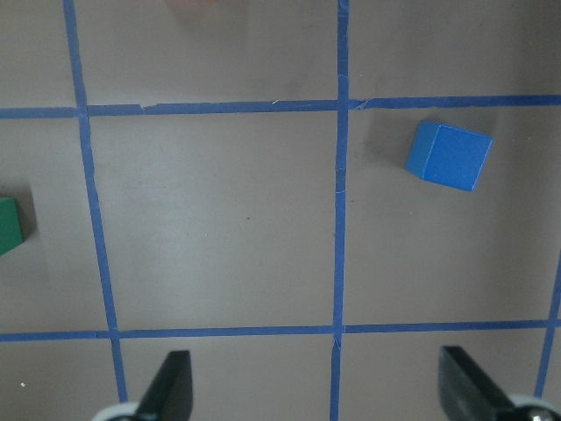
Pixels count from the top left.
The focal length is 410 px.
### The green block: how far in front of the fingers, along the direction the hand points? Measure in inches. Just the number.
9.4

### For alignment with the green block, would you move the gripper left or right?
left

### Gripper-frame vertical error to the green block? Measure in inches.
0.4 up

